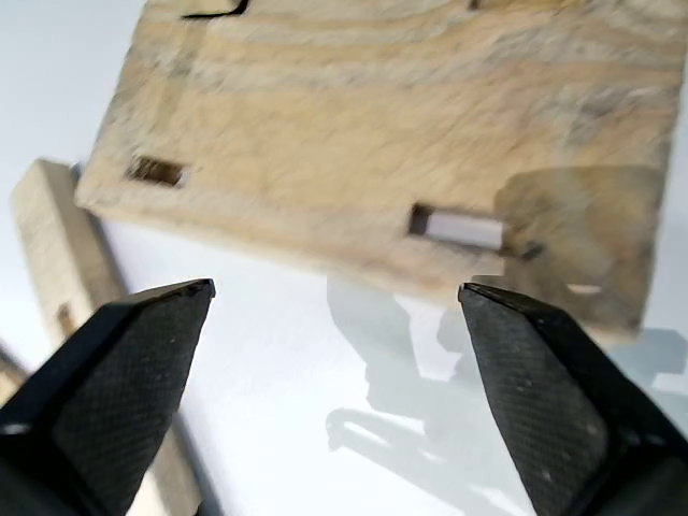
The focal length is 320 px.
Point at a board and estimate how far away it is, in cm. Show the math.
Location: (285, 129)
Endpoints: (116, 92), (665, 165)
Apparent size = √((665 - 116)² + (165 - 92)²) = 554 px
Actual size ≈ 23.4 cm
Depth = focal length × actual size / apparent size = 320 × 23.4 / 554 = 13.5 cm
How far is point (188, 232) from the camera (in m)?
0.153
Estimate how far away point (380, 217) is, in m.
0.124
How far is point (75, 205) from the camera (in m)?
0.181
